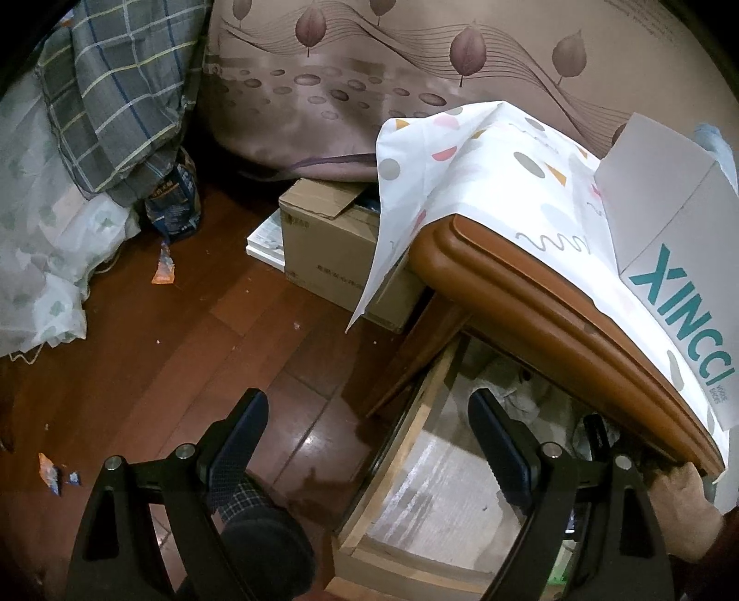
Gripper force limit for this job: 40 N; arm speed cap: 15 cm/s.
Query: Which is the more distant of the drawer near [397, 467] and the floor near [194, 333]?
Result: the floor
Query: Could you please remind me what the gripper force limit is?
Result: 40 N
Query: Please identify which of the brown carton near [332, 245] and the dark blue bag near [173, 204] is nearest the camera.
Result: the brown carton
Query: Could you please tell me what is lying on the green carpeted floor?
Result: The floor is not green carpet; it is reddish-brown wood, with small scraps of wrapper lying on it.
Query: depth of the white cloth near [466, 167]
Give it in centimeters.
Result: 15.8 cm
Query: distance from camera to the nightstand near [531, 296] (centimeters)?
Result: 11.3 cm
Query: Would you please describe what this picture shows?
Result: A view past two dark grippers shows an open wooden drawer under a table-like top with a patterned white cover, with packaging and fabric around a reddish-brown wooden floor.
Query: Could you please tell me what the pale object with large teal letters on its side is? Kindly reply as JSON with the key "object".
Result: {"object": "box"}
